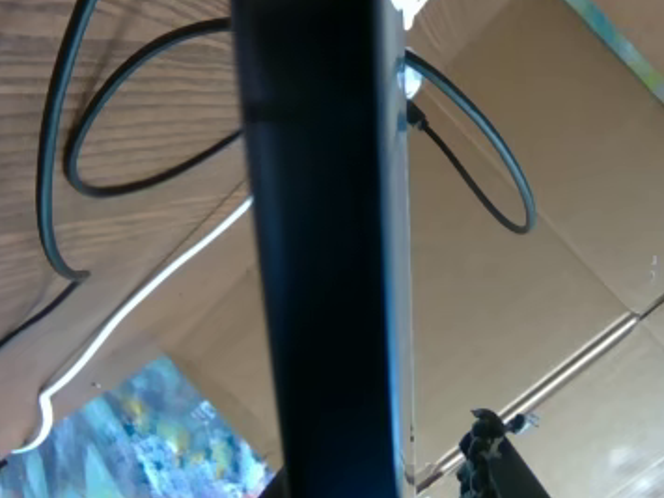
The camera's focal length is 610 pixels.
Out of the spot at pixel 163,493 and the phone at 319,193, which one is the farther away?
spot at pixel 163,493
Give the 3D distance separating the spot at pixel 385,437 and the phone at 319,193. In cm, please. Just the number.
2.5
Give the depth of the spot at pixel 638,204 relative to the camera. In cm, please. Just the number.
79.2
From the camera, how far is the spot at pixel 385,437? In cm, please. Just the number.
5.8
